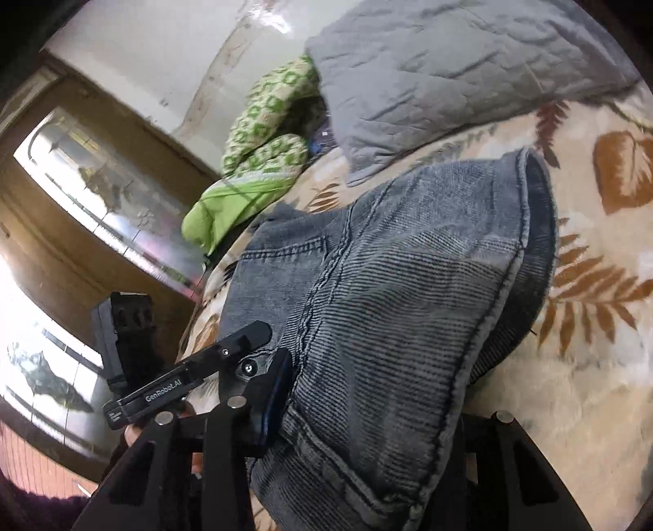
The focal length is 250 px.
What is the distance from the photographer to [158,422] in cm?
6.0

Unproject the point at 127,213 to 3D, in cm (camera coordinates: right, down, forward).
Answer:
(-89.1, -32.8, 78.9)

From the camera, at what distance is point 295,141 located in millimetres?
525

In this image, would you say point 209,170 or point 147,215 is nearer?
point 147,215

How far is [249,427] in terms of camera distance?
2.78 inches

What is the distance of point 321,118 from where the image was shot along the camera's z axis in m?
0.571

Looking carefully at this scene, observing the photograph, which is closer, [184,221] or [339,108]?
[339,108]

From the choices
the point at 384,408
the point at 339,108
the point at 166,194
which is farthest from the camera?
the point at 166,194

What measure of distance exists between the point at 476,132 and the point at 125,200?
1.240 metres

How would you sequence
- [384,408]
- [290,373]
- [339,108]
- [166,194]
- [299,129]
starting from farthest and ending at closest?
1. [166,194]
2. [299,129]
3. [339,108]
4. [290,373]
5. [384,408]

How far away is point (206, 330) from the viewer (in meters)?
0.499

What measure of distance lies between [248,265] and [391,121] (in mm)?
285

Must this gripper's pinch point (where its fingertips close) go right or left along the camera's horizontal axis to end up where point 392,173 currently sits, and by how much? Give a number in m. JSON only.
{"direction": "right", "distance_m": 0.092}

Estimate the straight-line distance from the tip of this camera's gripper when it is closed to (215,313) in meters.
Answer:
0.473

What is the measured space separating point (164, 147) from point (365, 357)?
1370 mm

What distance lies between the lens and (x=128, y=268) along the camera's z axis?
2.582ft

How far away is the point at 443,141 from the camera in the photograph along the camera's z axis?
293mm

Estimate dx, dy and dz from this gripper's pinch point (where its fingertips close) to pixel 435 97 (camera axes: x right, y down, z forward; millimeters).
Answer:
(134, -284, 107)

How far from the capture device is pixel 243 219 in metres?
0.588

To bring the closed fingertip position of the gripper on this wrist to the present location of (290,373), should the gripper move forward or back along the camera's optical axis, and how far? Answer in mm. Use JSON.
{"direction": "back", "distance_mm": 26}

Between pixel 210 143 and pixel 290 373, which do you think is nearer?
pixel 290 373

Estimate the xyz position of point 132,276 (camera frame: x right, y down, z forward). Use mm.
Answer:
(-824, -47, 801)

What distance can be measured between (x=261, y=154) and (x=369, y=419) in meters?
0.631

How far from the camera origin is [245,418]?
73 millimetres

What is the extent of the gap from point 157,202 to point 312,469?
4.009 ft

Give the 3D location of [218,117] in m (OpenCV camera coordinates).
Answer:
(-0.512, -0.776, 0.857)

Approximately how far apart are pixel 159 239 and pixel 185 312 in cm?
34.8
